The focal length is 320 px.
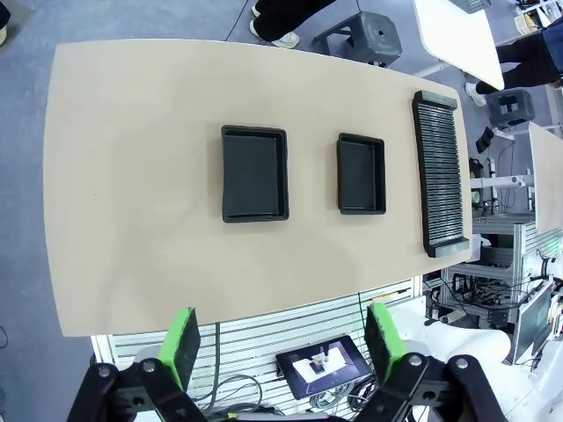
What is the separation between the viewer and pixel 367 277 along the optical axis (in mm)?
778

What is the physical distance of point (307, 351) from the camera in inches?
33.42

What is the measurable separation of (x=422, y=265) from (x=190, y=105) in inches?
29.49

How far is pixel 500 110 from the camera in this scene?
246.5 centimetres

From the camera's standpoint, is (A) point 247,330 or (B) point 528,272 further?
(B) point 528,272

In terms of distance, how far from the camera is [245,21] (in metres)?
1.521

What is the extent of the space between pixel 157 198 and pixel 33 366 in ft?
4.571

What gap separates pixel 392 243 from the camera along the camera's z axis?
81.1cm

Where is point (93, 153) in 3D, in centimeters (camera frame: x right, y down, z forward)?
(-35.7, -11.7, 52.1)

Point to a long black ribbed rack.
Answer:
(440, 172)

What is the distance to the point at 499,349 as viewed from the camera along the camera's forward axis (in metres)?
0.661

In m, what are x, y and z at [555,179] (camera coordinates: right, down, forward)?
(1.682, -0.218, 1.420)

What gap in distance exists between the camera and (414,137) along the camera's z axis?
0.843 m

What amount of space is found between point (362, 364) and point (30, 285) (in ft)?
4.739

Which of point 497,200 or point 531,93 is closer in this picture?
point 497,200

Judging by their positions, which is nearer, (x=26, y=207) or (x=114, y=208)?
(x=114, y=208)

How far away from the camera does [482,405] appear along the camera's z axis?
7.2 cm

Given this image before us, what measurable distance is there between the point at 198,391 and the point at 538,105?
4.865m
